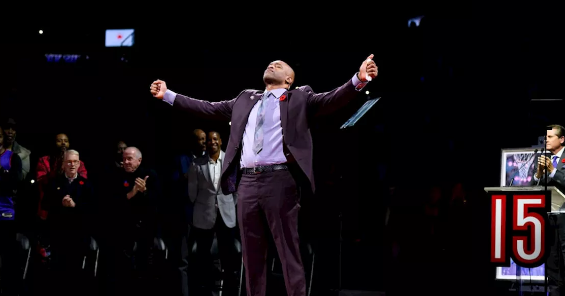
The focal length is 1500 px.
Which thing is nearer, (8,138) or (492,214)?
(492,214)

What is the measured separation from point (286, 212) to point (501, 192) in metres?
2.83

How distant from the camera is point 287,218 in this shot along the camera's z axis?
841cm

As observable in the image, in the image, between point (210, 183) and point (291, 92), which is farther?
point (210, 183)

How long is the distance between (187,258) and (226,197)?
701 mm

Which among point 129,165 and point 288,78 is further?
point 129,165

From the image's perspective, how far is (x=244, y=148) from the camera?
8819mm

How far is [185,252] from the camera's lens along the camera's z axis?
1456 centimetres

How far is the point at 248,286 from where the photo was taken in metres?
8.50

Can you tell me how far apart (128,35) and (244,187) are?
12.1 metres

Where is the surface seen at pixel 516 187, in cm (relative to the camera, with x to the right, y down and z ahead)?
(168, 28, 1078)

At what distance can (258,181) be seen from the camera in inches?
335

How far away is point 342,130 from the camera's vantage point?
46.7 feet

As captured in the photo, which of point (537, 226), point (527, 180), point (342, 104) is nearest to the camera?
point (342, 104)

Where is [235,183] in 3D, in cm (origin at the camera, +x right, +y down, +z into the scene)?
(-28, 21, 890)

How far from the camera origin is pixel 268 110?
29.0 feet

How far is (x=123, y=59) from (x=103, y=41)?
1.73ft

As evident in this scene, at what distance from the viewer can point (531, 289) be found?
45.2ft

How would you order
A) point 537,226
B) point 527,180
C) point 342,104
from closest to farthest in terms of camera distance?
point 342,104
point 537,226
point 527,180

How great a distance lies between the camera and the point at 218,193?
47.6 ft

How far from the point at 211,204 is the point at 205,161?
1.54ft

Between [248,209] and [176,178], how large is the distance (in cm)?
725

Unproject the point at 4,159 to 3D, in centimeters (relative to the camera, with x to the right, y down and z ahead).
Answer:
(-269, 12, 1454)
